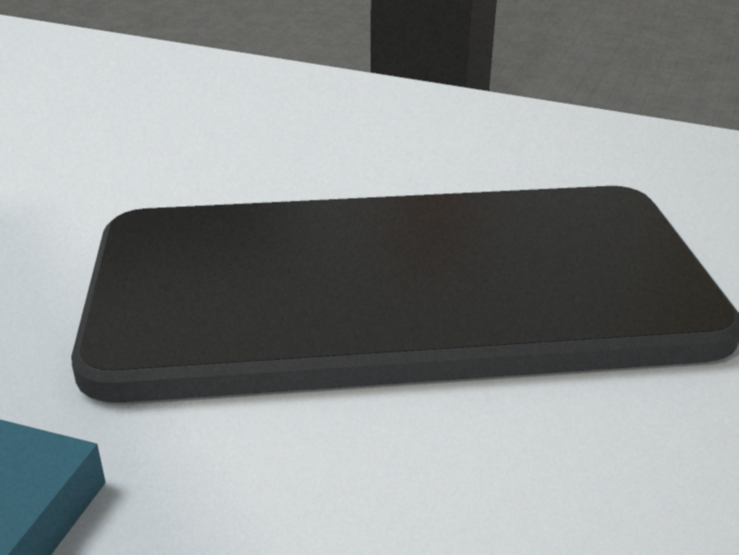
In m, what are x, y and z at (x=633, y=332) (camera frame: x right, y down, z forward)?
(0.056, 0.012, 0.192)

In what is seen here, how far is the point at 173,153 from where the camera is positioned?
0.919 ft

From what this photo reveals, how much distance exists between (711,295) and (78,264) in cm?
15.1

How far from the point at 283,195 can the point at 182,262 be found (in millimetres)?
52

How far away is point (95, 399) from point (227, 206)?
7.0 cm

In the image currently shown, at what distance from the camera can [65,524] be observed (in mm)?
155

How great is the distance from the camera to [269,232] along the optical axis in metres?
0.225

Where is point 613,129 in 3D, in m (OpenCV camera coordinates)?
(0.080, -0.048, 0.297)

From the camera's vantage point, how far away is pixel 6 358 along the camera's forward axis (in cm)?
19.6

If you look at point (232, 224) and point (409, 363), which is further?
point (232, 224)

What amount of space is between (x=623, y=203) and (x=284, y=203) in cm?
8.9

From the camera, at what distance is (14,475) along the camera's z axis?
0.154 meters

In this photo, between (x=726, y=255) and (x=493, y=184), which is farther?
(x=493, y=184)

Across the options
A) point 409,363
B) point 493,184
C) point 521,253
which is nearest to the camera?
point 409,363

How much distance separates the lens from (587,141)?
0.289 meters

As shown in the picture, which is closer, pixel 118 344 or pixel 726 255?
pixel 118 344

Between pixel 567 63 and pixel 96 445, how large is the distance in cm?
247.0

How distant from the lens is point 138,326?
0.192 metres

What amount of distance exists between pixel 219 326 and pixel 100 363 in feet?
0.084

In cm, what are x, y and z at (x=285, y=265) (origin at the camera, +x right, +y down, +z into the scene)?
(-2.0, -0.3, 21.3)

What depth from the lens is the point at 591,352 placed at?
0.621 feet

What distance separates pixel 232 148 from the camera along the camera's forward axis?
0.929 ft

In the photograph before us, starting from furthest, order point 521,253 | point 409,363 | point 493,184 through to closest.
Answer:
1. point 493,184
2. point 521,253
3. point 409,363
